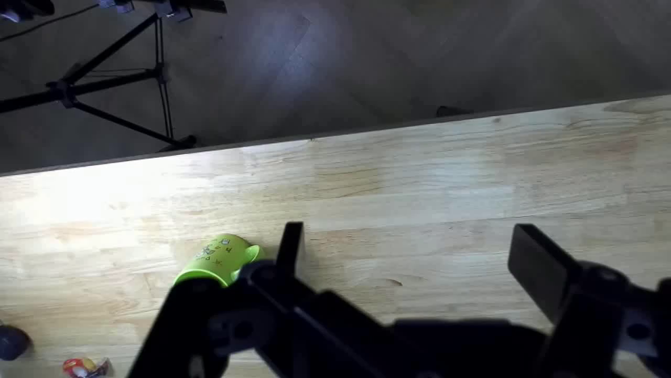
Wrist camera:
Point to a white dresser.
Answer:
white dresser not found
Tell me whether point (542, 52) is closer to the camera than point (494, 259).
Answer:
no
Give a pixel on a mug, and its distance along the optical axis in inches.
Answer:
(214, 258), 20.5 in
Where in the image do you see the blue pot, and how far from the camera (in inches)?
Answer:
can't see any blue pot
